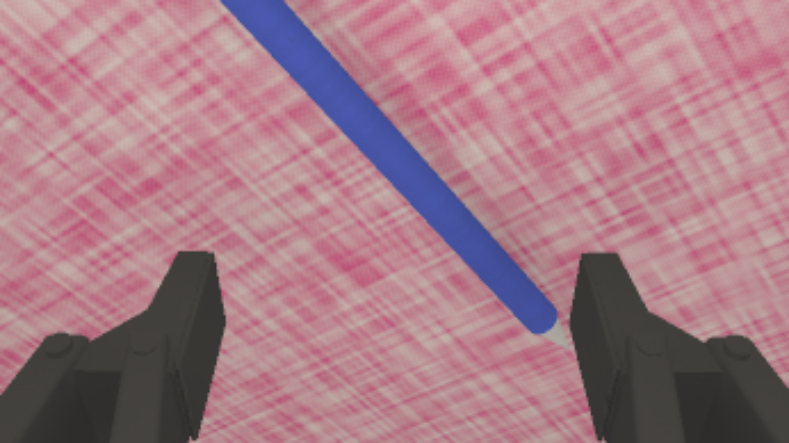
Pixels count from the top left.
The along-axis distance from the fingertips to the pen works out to 0.013 m.
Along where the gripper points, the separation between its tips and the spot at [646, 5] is 0.019 m.
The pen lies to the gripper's left.
